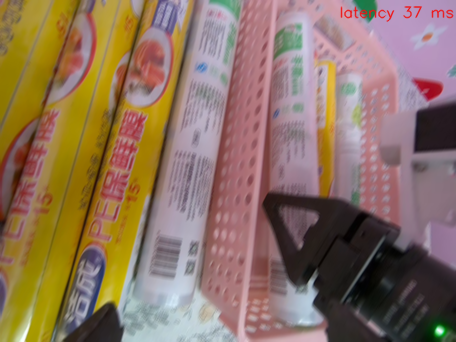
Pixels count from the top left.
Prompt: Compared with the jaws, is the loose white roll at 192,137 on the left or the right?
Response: I'm going with left.

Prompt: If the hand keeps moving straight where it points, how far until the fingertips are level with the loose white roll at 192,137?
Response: That'd be 11.6 cm.

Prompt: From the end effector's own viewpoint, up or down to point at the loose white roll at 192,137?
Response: Move the hand up.

